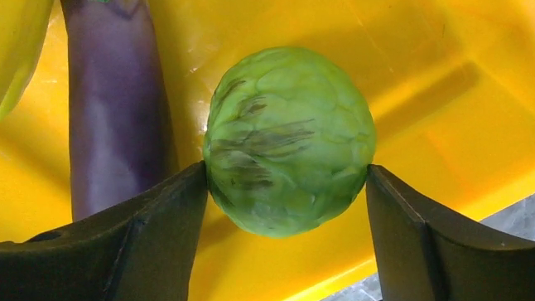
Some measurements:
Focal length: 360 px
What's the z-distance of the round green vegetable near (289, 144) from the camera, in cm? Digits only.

12.4

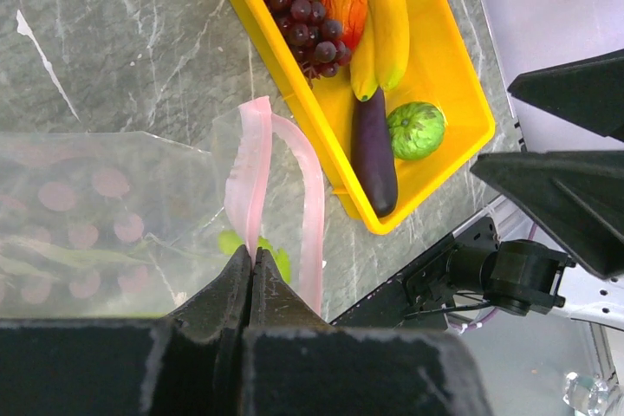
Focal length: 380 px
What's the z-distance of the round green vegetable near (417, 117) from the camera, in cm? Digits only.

44.0

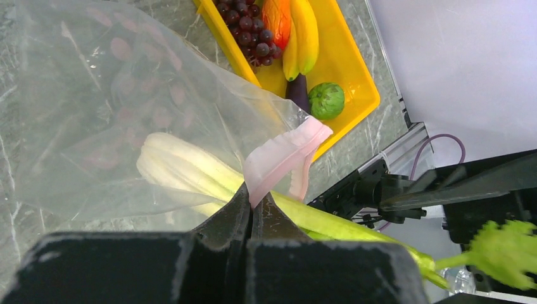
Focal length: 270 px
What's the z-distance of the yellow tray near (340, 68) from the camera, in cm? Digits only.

57.4

